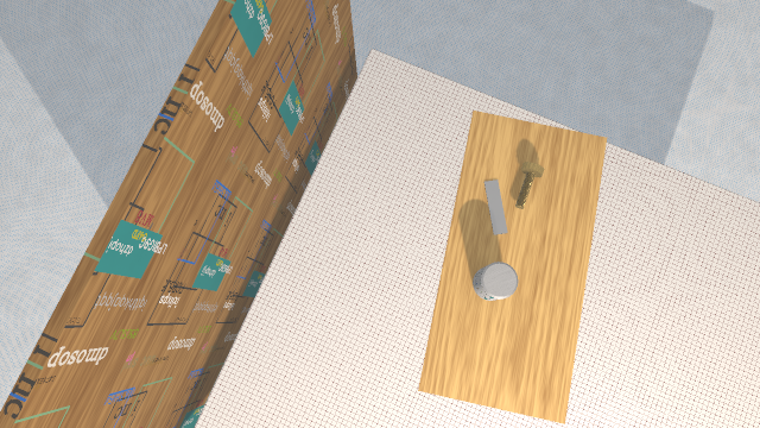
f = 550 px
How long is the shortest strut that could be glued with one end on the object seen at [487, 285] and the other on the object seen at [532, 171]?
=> 14 cm.
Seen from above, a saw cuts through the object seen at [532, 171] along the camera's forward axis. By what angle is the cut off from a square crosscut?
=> 68 degrees.
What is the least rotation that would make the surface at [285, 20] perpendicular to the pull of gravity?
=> 90 degrees.
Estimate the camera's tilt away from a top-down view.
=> 11 degrees.
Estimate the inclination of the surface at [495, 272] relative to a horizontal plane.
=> 1 degree.
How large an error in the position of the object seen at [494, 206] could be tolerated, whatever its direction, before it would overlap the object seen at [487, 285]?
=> 7 cm.
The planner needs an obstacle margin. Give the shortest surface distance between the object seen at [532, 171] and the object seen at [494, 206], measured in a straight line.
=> 3 cm.
